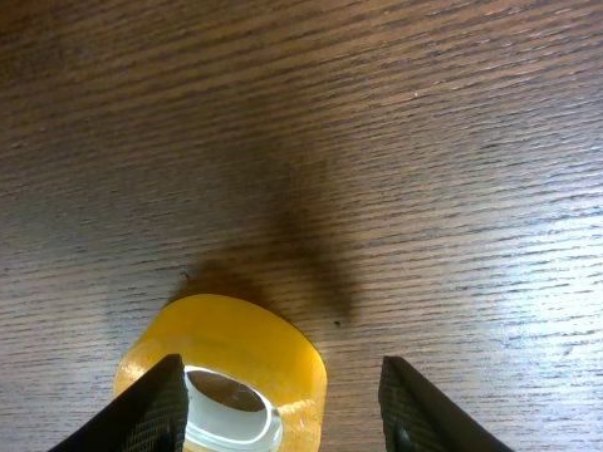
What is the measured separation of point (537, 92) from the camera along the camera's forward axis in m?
0.09

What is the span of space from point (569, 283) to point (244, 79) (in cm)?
9.1

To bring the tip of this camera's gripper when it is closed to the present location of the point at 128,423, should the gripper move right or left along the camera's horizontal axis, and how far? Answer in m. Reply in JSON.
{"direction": "left", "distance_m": 0.023}

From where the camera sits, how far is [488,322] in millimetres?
107

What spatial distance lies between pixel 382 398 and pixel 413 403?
24 millimetres

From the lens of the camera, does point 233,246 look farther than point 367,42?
Yes

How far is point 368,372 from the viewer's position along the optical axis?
0.385 feet

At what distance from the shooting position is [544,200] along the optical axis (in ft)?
0.31

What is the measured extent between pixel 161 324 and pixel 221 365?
22 millimetres

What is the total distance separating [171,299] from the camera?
11.6 cm

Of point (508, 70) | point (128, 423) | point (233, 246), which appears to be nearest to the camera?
point (128, 423)

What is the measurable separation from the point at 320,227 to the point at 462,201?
0.111ft

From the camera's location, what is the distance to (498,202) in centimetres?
9.5

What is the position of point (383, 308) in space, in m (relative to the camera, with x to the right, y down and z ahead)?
(0.022, 0.022, 0.109)

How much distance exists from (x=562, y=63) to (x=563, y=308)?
2.28 inches

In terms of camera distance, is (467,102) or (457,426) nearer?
(457,426)

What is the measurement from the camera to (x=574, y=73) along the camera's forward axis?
0.08 m

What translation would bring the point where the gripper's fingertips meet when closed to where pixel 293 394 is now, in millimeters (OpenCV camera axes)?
(2, 7, 5)

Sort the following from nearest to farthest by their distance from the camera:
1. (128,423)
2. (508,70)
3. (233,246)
(128,423)
(508,70)
(233,246)

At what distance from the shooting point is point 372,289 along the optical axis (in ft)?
0.35

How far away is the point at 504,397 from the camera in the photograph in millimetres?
115

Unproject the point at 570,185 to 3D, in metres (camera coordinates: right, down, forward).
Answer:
(0.059, -0.009, 0.091)

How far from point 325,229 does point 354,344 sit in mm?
36

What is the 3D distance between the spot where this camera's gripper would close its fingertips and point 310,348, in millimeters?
20

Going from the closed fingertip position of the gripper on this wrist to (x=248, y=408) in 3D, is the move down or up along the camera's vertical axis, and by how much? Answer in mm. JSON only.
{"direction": "down", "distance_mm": 21}

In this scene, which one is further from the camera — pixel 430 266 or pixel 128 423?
pixel 430 266

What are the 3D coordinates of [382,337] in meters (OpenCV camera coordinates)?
(0.022, 0.030, 0.112)
